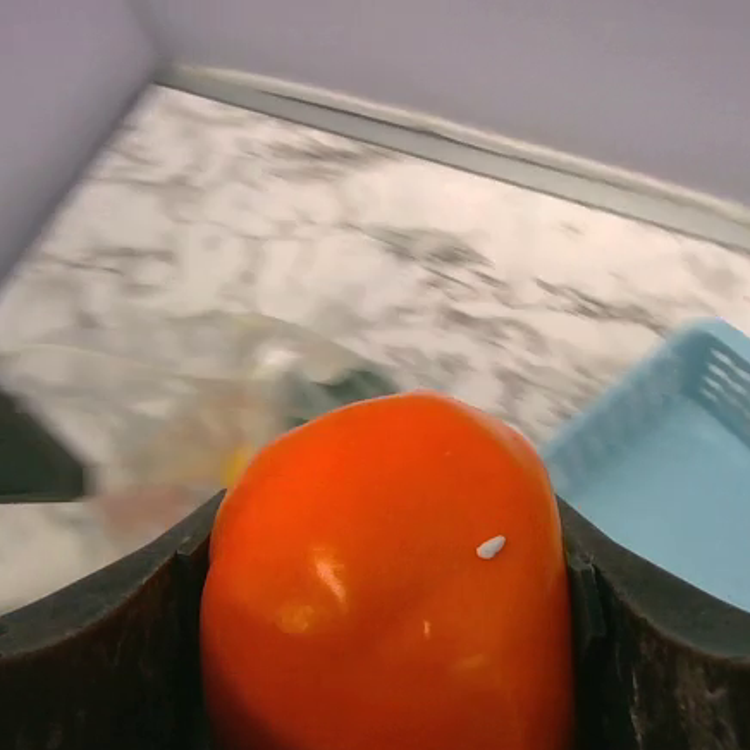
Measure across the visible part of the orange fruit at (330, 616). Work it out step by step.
Real span ≈ 5.2 cm
Edge pixels: (202, 622), (568, 605)
Apparent span = √((568 - 202)² + (622 - 605)²) = 366 px
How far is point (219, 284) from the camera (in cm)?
57.8
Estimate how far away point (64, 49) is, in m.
0.642
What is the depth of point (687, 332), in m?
0.362
